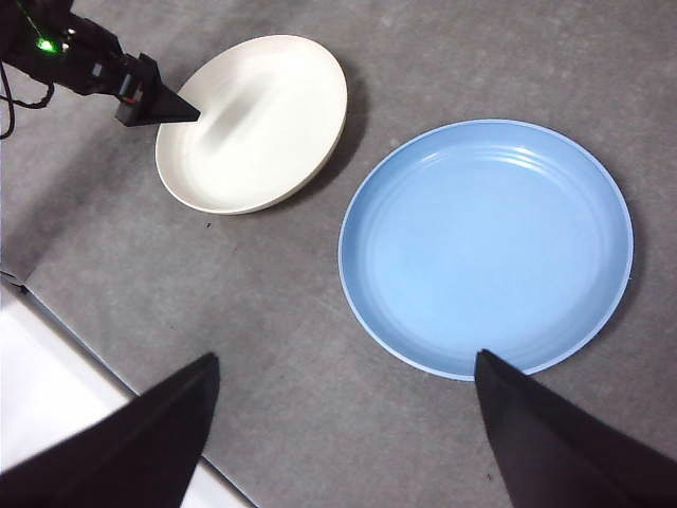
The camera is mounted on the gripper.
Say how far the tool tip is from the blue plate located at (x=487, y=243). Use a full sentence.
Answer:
Measured at the fingertips, my distance to the blue plate located at (x=487, y=243) is 26 cm.
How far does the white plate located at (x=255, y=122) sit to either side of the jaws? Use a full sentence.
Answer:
The side-to-side move that centers the gripper on the white plate located at (x=255, y=122) is 9 cm left.
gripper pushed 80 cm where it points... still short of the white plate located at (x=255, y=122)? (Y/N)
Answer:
N
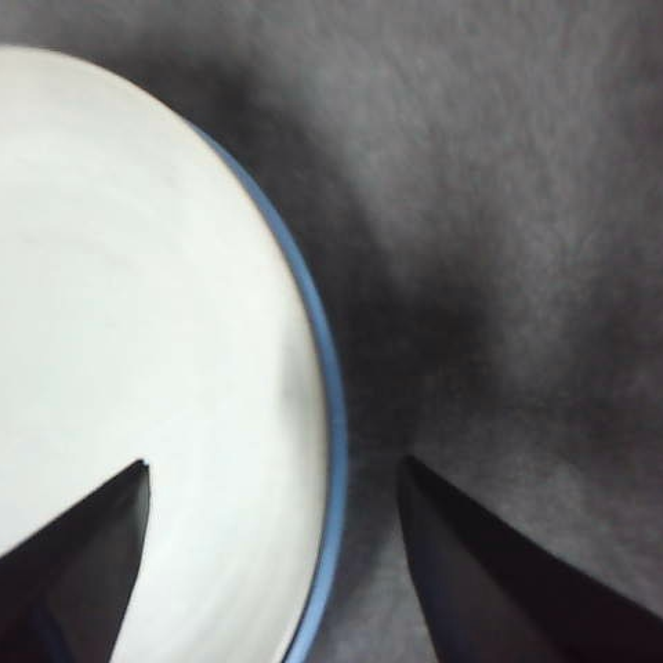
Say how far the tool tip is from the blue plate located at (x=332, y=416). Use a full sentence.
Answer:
Measured at the fingertips, my distance to the blue plate located at (x=332, y=416) is 2 cm.
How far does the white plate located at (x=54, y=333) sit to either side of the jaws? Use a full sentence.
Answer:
The side-to-side move that centers the gripper on the white plate located at (x=54, y=333) is 7 cm left.
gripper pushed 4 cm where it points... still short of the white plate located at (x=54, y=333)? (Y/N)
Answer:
Y
